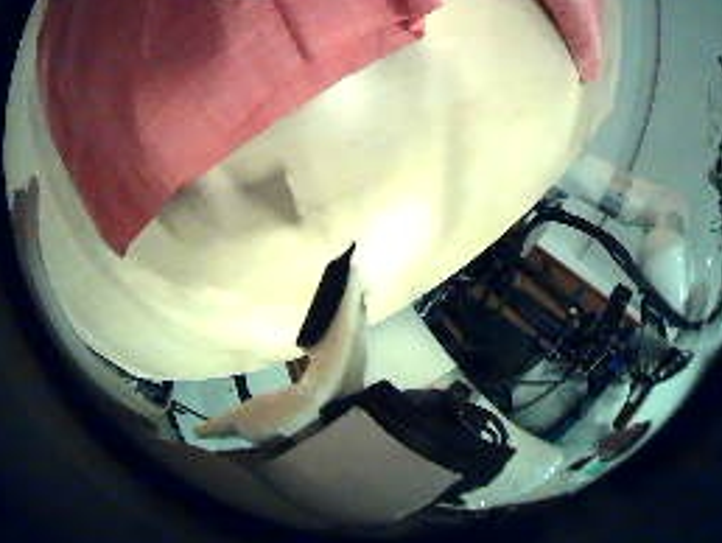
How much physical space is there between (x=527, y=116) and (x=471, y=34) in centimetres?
9.2

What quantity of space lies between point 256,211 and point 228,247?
0.079ft

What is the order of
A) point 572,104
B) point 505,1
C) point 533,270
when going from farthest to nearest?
point 533,270 → point 572,104 → point 505,1

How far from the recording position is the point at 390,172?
8.8 centimetres

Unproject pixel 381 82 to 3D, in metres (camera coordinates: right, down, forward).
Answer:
(0.006, -0.064, 0.054)

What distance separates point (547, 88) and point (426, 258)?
6.76 inches

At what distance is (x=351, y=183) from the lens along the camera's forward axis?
8.6cm

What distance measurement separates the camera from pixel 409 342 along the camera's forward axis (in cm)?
22.6

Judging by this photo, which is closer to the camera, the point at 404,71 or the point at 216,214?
the point at 404,71

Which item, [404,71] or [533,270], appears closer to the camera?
[404,71]

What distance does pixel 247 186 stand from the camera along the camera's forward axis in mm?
71

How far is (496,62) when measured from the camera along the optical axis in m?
0.056

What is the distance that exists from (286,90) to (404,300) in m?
0.191

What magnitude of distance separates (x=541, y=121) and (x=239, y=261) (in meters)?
0.235

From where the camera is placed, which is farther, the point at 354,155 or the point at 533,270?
the point at 533,270

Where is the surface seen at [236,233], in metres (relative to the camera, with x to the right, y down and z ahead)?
(-0.052, -0.011, 0.086)

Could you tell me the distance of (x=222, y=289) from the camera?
0.363 ft

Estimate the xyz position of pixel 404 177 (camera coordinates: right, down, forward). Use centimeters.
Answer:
(2.1, -4.3, 9.4)

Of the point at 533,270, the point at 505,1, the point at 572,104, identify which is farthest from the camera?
the point at 533,270

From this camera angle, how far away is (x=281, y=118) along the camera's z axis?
0.055 m

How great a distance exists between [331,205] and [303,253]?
3.0 cm

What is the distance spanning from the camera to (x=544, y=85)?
79 millimetres

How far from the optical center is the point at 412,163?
8.9cm
